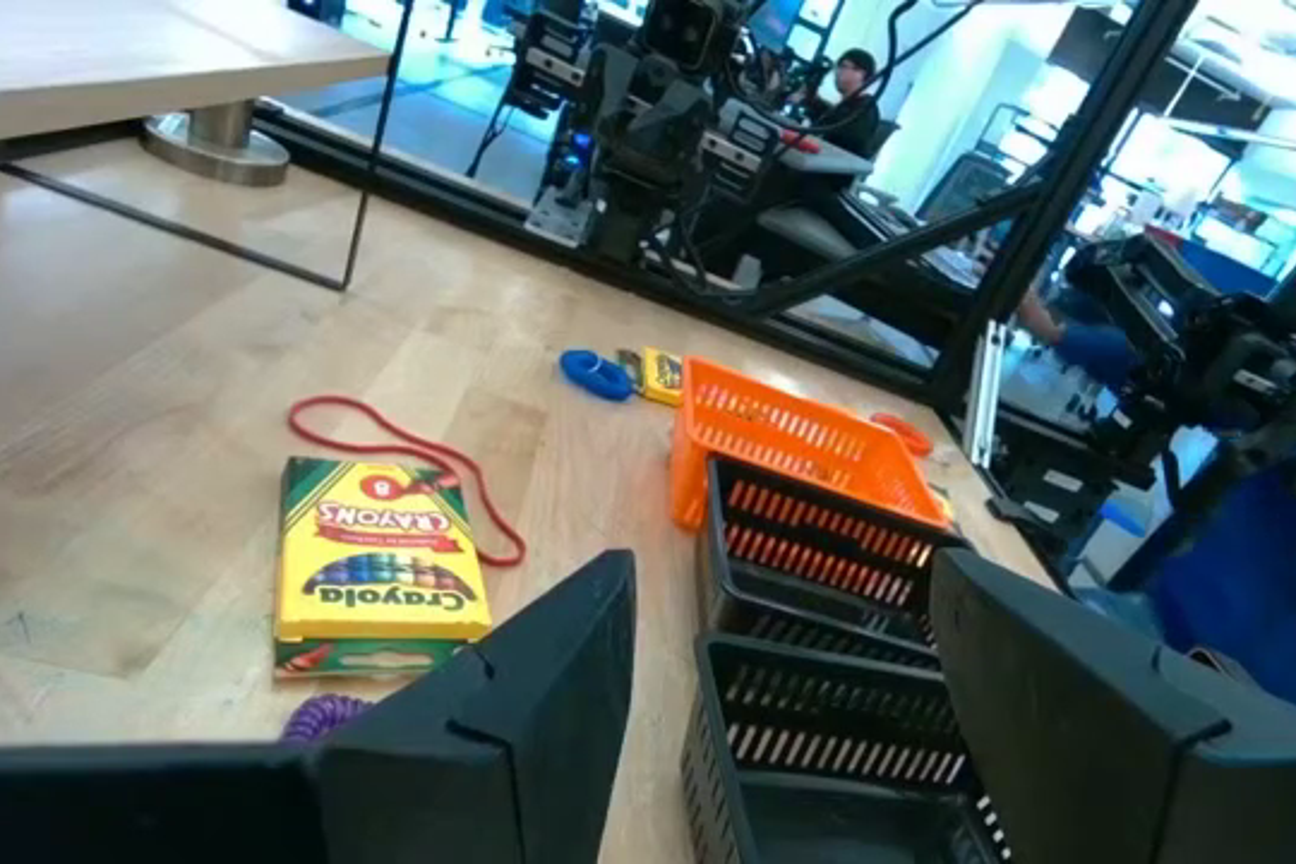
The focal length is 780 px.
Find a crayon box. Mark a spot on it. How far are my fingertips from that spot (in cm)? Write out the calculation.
Where the fingertips would meet: pixel (781, 575), depth ≈ 11.0 cm
Crayon box: pixel (380, 584), depth ≈ 29.0 cm
Forward = object depth − fingertip depth = 29.0 − 11.0 = 18.0 cm
Right of the fingertips ≈ -13.3 cm
Down from the fingertips ≈ 3.5 cm
Total distance = √(forward² + right² + down²) = √(18.0² + (-13.3)² + 3.5²) = 22.7 cm
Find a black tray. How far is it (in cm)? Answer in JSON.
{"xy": [812, 560], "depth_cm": 41.3}
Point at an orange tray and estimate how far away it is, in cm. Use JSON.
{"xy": [747, 421], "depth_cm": 50.1}
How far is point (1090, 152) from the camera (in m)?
0.687
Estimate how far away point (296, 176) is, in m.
0.637
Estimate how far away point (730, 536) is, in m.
0.401
